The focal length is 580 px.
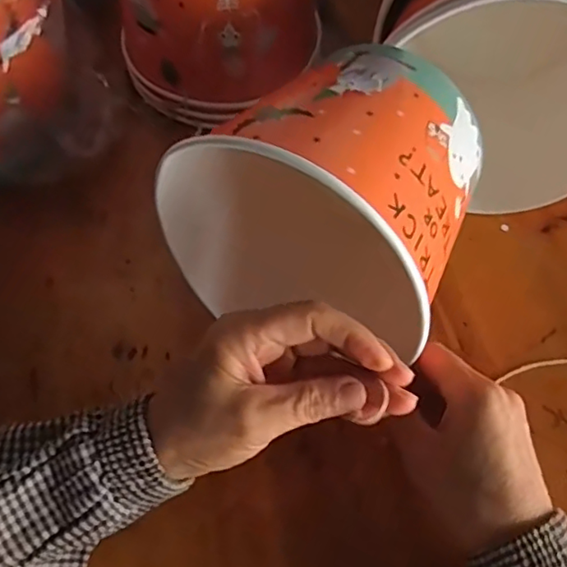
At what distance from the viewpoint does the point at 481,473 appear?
263mm

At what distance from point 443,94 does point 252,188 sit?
123 millimetres

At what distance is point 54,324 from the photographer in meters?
0.396

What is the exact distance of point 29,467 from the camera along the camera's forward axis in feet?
0.890

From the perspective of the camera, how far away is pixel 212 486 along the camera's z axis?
33.9 centimetres

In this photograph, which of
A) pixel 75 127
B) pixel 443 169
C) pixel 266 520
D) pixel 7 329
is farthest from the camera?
pixel 75 127

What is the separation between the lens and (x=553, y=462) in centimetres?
33.4

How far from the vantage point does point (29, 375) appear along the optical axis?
0.384 meters

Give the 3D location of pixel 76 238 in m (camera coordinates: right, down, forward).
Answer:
(-0.146, -0.031, 0.429)

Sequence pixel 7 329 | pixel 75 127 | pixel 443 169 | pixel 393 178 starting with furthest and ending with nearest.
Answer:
1. pixel 75 127
2. pixel 7 329
3. pixel 443 169
4. pixel 393 178

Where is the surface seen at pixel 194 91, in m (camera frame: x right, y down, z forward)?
(-0.066, -0.143, 0.452)

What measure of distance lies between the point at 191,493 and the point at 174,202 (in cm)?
16.8

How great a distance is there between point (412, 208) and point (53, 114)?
0.984ft

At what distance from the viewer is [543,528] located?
0.823ft

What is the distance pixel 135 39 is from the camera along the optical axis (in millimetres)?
461

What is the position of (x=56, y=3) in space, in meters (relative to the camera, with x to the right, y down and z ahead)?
(-0.145, -0.179, 0.400)

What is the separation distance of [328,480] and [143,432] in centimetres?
12.1

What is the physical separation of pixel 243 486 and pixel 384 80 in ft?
0.790

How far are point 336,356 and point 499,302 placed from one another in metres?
0.167

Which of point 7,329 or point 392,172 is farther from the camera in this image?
point 7,329

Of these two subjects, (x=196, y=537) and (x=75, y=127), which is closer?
(x=196, y=537)

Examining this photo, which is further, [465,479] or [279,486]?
[279,486]

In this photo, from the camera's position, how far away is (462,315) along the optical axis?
0.390 m
